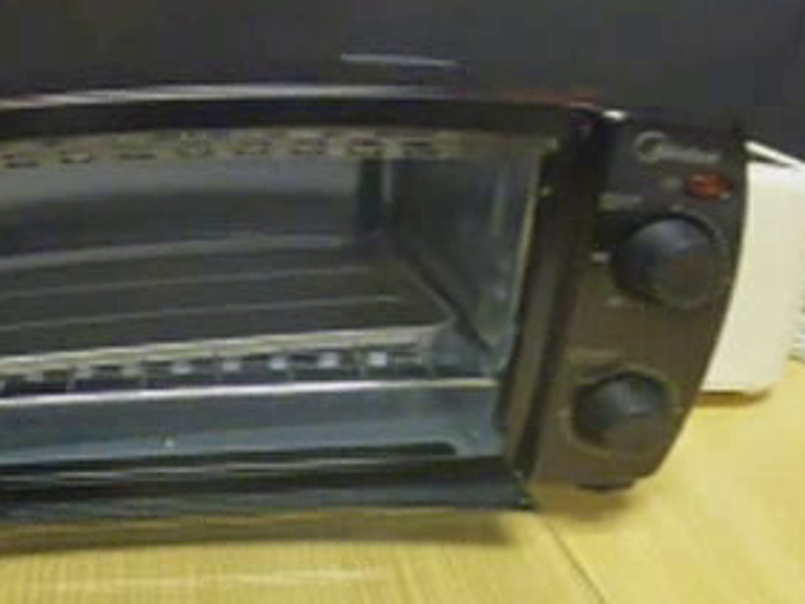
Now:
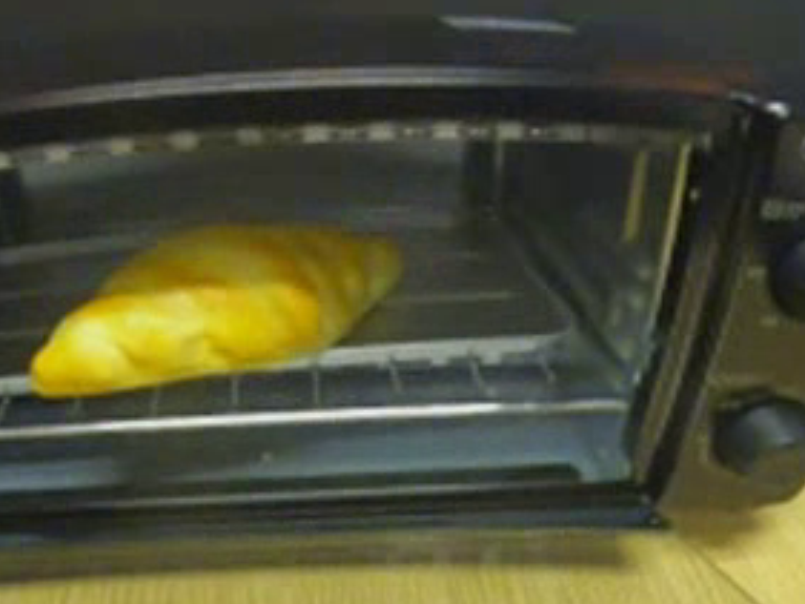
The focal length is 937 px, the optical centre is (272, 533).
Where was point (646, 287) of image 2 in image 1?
[507, 279]
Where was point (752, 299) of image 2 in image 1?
[598, 283]
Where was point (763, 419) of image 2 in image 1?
[616, 392]
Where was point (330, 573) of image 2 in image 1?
[228, 550]
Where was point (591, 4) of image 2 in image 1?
[483, 52]
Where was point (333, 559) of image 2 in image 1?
[231, 538]
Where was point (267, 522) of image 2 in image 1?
[171, 498]
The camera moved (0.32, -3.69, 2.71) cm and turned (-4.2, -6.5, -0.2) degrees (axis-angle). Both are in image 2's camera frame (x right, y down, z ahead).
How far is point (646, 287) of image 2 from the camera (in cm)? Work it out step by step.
In image 1: (507, 279)
Lens distortion: too large to triangulate
Depth ≈ 27.0 cm
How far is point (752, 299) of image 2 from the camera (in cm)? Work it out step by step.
In image 1: (598, 283)
Lens distortion: too large to triangulate
Depth ≈ 24.3 cm
